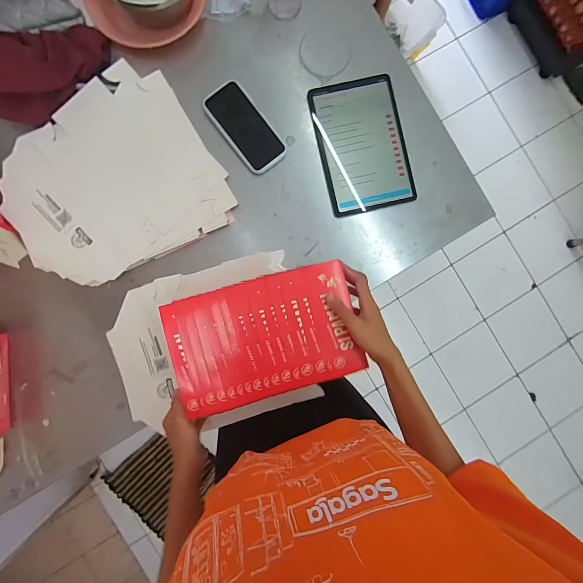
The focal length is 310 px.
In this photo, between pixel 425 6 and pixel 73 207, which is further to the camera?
pixel 425 6

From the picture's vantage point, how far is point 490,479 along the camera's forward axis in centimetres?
35.0

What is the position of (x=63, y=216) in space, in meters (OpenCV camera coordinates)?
(-0.409, -0.135, 0.555)

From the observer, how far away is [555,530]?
0.260m

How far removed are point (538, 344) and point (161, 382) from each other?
167.7 cm

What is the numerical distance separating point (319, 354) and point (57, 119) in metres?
0.614

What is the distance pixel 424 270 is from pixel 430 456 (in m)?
1.105

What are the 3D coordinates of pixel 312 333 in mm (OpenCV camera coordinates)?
(32, 64, 473)

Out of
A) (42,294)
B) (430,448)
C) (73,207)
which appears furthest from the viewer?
(42,294)

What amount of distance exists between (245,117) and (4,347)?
0.605 meters

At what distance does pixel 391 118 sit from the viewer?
59.6 centimetres

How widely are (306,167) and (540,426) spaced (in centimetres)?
160.4

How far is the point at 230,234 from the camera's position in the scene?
59.2cm

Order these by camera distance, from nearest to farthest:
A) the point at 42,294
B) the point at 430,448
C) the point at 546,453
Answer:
the point at 430,448
the point at 42,294
the point at 546,453

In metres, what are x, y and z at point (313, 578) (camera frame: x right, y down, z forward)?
(0.015, 0.194, 0.209)

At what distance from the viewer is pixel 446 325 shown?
1.488m

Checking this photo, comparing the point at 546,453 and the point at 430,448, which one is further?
the point at 546,453

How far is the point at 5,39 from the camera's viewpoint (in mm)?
475

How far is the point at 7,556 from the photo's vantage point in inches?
34.53

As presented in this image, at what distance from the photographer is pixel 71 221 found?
55.8 centimetres

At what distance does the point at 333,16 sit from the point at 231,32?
0.667ft

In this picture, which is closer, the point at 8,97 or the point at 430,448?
the point at 430,448

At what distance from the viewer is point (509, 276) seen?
147.2 centimetres
